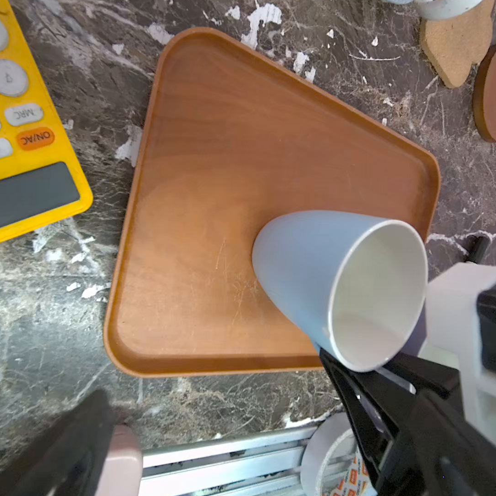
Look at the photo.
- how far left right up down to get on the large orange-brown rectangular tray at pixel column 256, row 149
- Right 0.1 cm, up 3.5 cm.
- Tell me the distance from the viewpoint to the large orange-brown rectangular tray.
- Roughly 23.7 cm.
